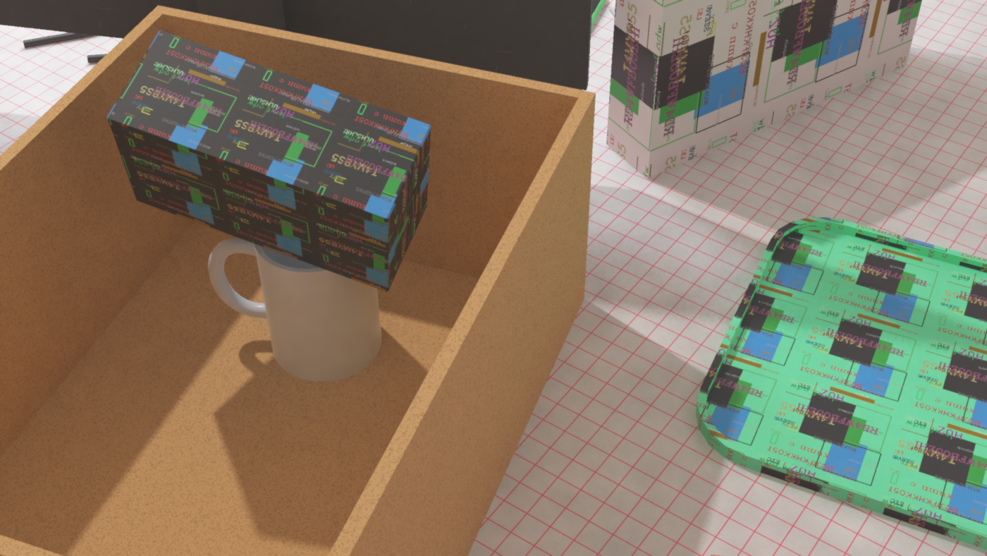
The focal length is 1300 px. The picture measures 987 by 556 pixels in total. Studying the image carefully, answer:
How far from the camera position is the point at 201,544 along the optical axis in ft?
2.43

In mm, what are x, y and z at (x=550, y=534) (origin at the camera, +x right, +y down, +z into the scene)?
(33, 148, 747)

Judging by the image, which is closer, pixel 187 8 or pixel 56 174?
pixel 56 174

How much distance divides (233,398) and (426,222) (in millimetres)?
177

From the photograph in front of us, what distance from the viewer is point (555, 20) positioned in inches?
35.74

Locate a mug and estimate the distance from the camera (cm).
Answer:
(306,312), 79.1 cm

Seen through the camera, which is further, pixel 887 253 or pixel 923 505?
pixel 887 253

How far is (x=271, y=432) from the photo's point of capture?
0.80 m

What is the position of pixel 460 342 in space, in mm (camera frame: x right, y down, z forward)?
(-16, 31, 623)

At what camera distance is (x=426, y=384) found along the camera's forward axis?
1.979ft

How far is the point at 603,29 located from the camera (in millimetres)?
1143

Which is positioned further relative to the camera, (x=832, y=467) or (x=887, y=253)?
(x=887, y=253)

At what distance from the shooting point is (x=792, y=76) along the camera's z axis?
1.01 meters

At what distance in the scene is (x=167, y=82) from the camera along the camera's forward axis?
2.335 ft

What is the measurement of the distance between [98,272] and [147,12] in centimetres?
23.6

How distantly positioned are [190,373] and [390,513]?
306 millimetres

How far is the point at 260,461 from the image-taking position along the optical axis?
0.78 metres

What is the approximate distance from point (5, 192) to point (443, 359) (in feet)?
0.96
